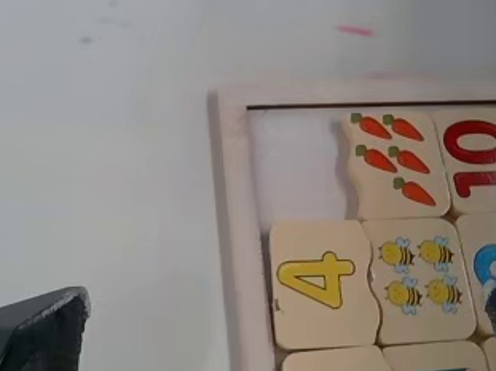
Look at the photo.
### Which side edge of the image is the puzzle board @ 391,193 not close to, left or right?
Left.

### Would the puzzle board @ 391,193 be cut away before the middle if you cropped the photo bit by bit from its right side?
Yes.

